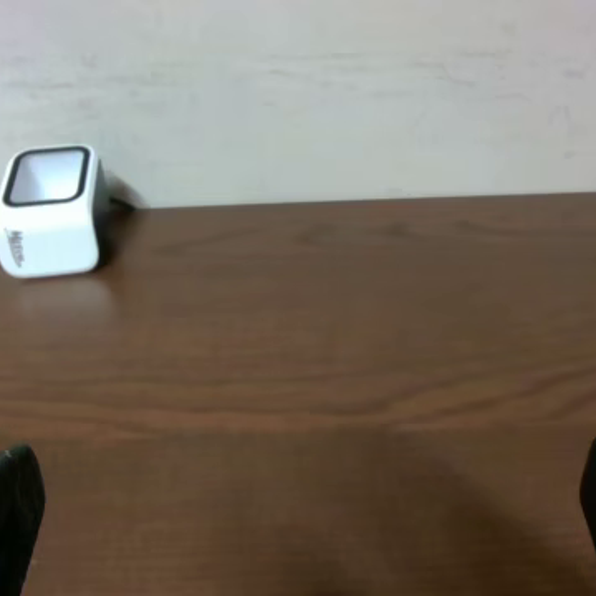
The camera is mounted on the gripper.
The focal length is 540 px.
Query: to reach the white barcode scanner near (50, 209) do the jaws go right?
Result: No
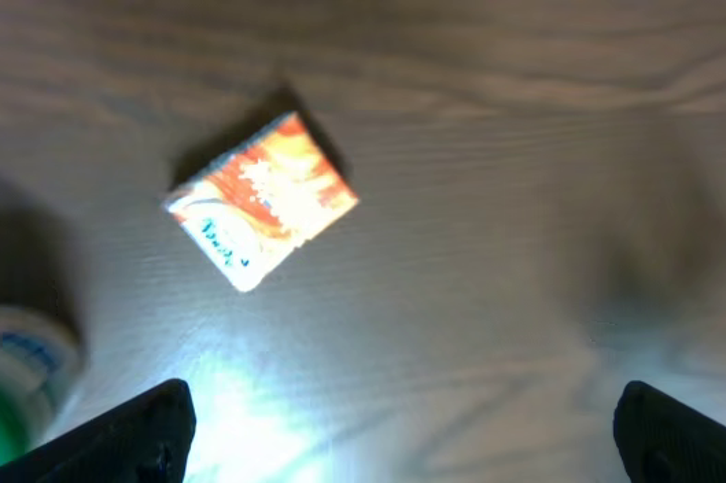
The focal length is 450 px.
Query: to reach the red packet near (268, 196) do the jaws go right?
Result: No
